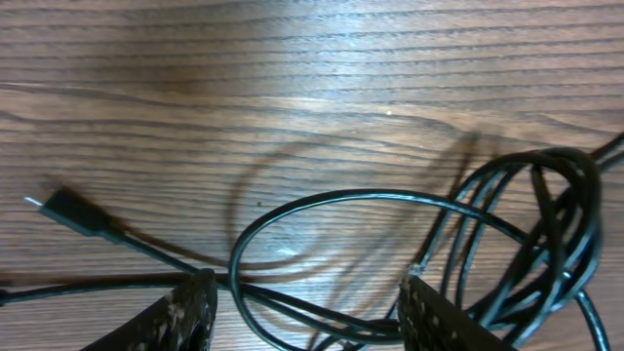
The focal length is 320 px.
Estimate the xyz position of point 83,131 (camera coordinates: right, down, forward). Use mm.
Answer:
(-101, -20, 137)

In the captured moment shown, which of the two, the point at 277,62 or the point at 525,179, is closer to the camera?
the point at 277,62

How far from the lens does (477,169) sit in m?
0.17

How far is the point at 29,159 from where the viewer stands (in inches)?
5.44

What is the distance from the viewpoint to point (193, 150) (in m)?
0.15

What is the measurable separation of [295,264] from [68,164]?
12.1 cm

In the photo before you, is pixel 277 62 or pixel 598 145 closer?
pixel 277 62

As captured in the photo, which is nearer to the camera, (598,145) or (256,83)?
(256,83)

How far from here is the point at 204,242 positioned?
0.541 ft

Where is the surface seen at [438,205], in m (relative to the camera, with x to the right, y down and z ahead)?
(0.064, 0.015, 0.163)

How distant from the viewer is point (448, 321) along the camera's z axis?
0.07 meters

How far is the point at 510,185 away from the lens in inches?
7.14

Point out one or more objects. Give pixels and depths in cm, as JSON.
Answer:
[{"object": "loose plug", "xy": [69, 212], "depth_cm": 14.0}]

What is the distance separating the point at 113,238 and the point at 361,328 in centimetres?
13.3

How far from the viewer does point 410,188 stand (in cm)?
17.2

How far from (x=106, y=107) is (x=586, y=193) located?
0.20 m

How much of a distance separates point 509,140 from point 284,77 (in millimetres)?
126

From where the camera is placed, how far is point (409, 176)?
16.9cm
